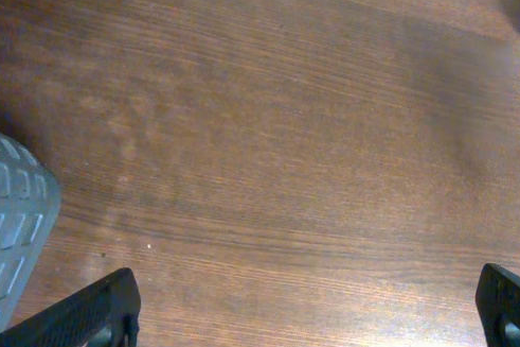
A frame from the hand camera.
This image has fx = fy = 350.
Question: How far ahead of your fingertips is the grey basket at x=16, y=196, counting only the way the gripper faces? Give it in centimeters. No need to be exact. Return JSON.
Answer: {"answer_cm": 11}

Question: what sideways move puts the gripper in line with the grey basket? Give it in centimeters. No need to be exact. Return JSON. Count right as positive.
Answer: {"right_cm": -18}

